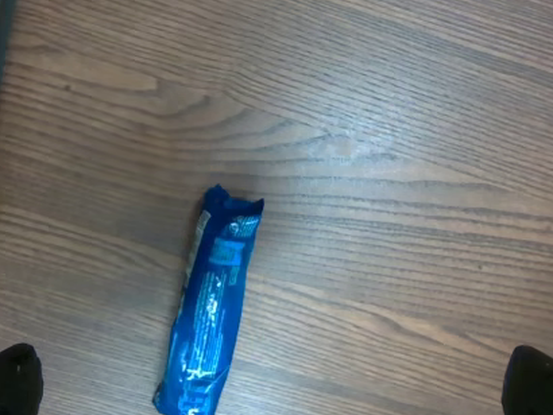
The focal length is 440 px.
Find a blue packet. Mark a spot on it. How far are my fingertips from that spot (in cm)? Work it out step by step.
Where the fingertips would meet: pixel (261, 369), depth ≈ 9.5 cm
Blue packet: pixel (205, 328), depth ≈ 30.8 cm
Ahead = object depth - fingertip depth = 30.8 - 9.5 = 21.3 cm
Right of the fingertips ≈ -4.1 cm
Down from the fingertips ≈ 4.6 cm
Straight-line distance = √(ahead² + right² + down²) = √(21.3² + (-4.1)² + 4.6²) = 22.2 cm
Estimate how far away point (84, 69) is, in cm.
31.7
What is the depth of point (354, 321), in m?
0.354
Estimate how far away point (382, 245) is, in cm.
34.6
